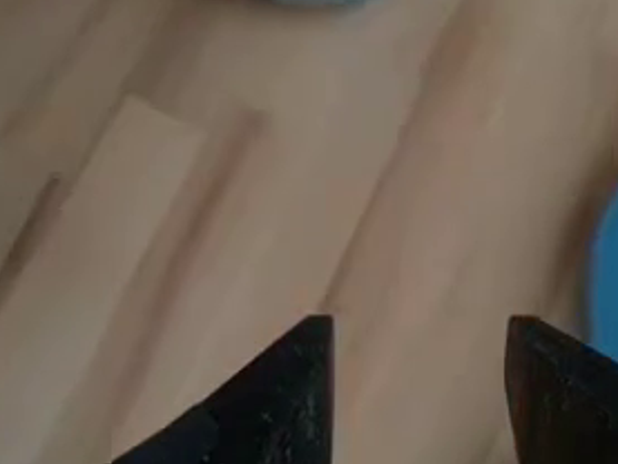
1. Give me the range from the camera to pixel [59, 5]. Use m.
0.336 m
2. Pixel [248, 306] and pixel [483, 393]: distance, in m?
0.151 m
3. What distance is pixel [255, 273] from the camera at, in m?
0.367 m
